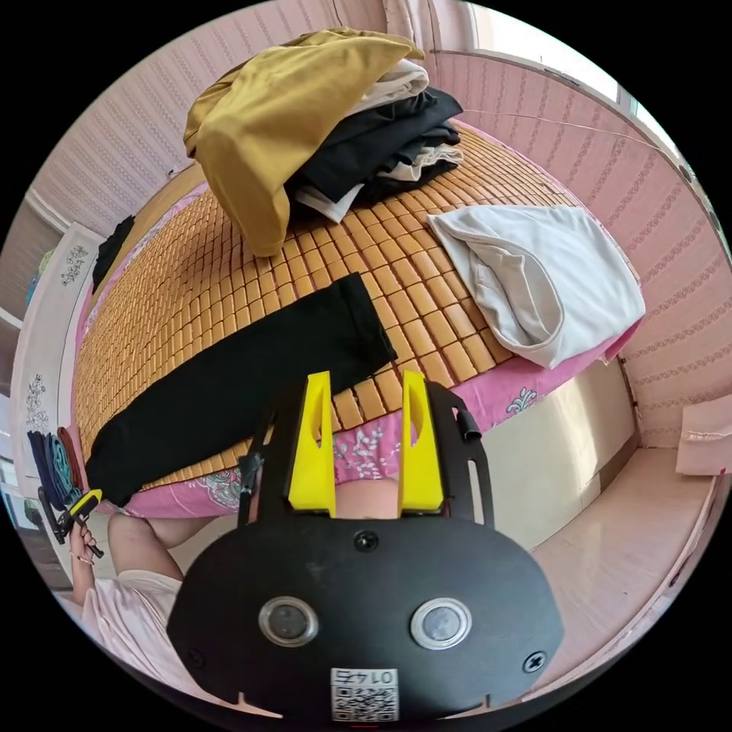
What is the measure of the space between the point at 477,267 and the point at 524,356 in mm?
116

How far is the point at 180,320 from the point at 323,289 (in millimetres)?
288

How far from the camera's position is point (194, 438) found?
0.775 feet

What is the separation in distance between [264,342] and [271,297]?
7.0cm

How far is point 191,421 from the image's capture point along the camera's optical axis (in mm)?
241

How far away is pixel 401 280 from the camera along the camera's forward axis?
24.0 centimetres

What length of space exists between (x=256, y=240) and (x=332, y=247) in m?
0.108

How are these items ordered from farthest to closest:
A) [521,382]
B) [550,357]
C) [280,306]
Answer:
[280,306], [521,382], [550,357]

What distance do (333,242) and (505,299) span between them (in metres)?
0.239

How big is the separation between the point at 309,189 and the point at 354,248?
12.5 centimetres

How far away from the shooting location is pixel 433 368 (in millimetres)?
213

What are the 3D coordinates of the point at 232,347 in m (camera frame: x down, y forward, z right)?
(-0.034, 0.242, -0.175)

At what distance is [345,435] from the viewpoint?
21.7cm

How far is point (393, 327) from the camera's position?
230 mm

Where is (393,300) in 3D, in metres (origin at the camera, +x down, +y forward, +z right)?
(-0.085, 0.237, 0.030)

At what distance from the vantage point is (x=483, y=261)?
220mm

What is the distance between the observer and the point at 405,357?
0.725 feet

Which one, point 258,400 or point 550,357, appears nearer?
point 550,357

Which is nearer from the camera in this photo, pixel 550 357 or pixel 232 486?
pixel 550 357

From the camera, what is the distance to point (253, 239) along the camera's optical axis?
233 millimetres

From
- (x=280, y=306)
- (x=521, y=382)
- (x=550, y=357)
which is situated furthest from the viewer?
(x=280, y=306)

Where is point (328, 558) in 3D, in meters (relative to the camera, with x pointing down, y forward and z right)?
(0.045, 0.039, -0.009)
